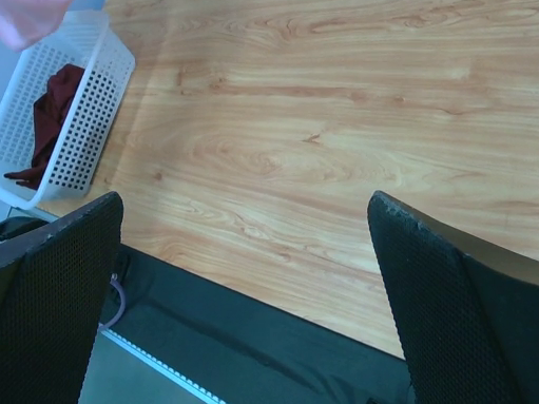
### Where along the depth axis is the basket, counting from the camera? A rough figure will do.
The basket sits about 0.81 m away.

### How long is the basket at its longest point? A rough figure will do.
0.35 m.

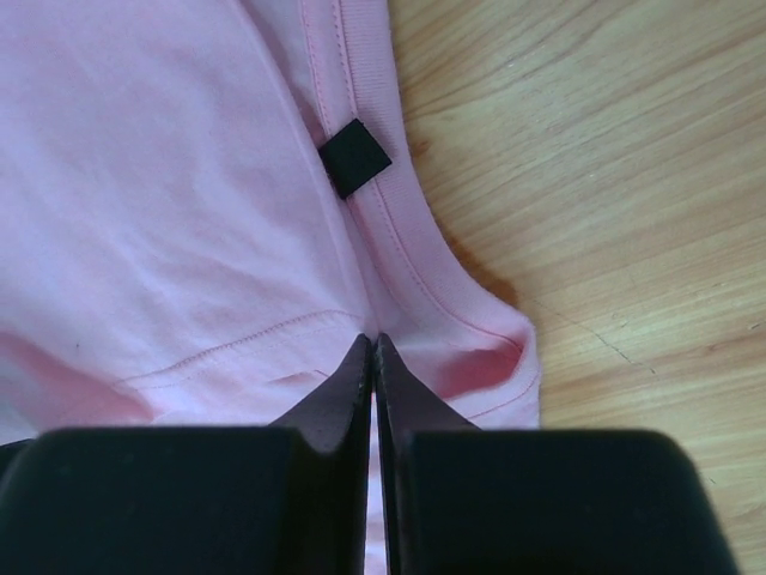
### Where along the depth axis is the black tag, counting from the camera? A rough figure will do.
The black tag sits about 0.13 m away.

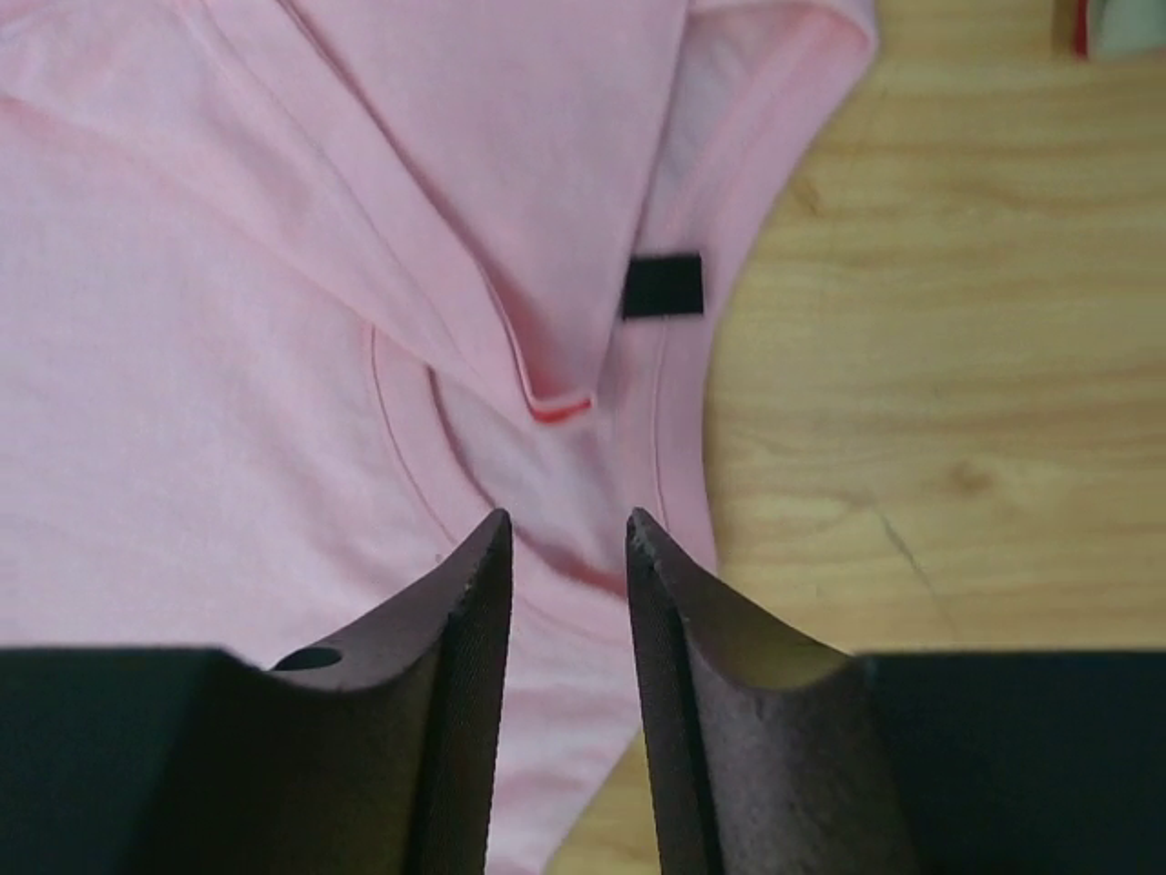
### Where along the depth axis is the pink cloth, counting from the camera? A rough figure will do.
The pink cloth sits about 0.19 m away.

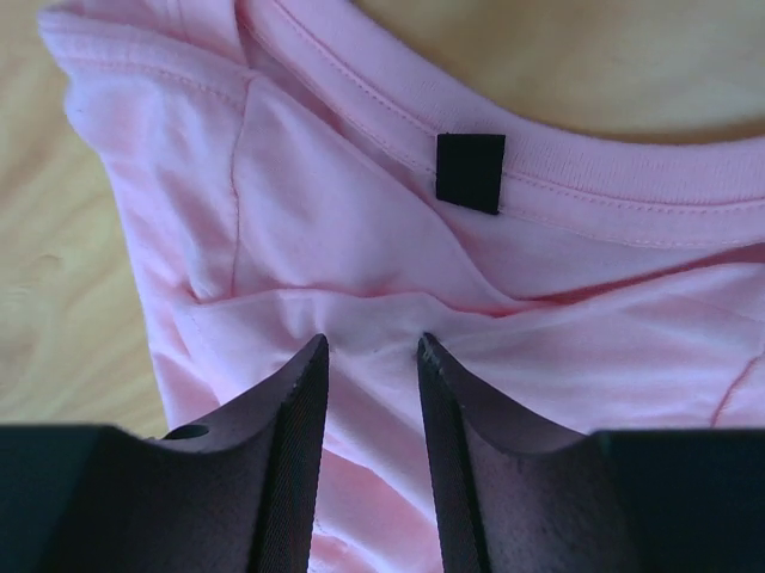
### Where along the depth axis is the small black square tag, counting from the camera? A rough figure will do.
The small black square tag sits about 0.11 m away.

